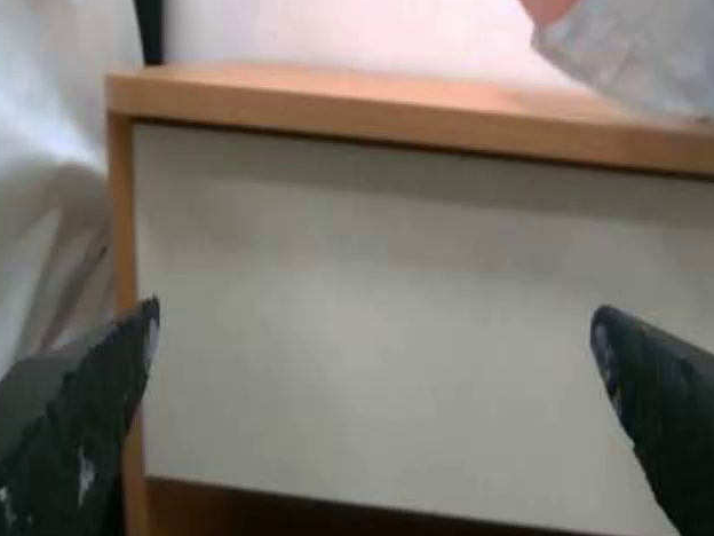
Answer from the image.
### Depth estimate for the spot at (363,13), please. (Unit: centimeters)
56.9 cm

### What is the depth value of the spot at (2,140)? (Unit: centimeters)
28.1 cm

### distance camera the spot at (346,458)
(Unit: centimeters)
27.8 cm

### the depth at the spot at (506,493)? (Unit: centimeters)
28.0 cm

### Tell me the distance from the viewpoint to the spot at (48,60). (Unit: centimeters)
33.3 cm

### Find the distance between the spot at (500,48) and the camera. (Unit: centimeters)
56.8 cm

